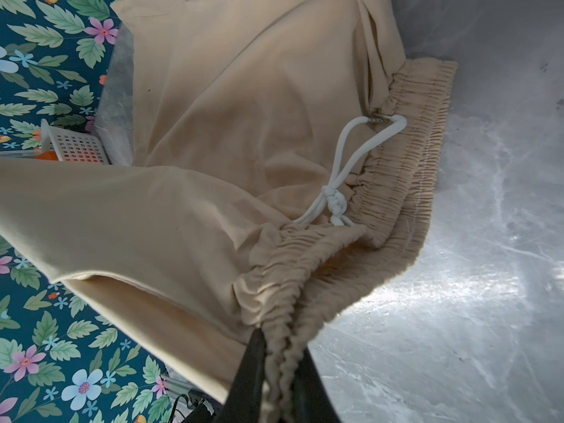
(1) How much distance separates the camera from point (84,101)? Round it. Tell me briefly.
Solution: From where the picture was taken, point (84,101) is about 59 cm away.
(2) How much is the distance from point (127,102) to point (309,359)? Round it. Tell me briefly.
Solution: Measured in 3D, the distance from point (127,102) to point (309,359) is 58 cm.
(3) Point (478,70) is how far from the camera? Round it. Tell me briefly.
Solution: Point (478,70) lies at roughly 16 cm from the camera.
(4) please estimate depth for point (122,386)
Round it. Tell me briefly.
Solution: Looking through the camera, point (122,386) is about 71 cm away.
(5) Is point (200,24) less than 20 cm out from the lens?
Solution: No.
(6) the depth at point (309,359)? Round it. Tell me briefly.
Solution: From where the picture was taken, point (309,359) is about 7 cm away.
(7) whether point (127,102) is farther from the viewer than point (513,143)
Solution: Yes.
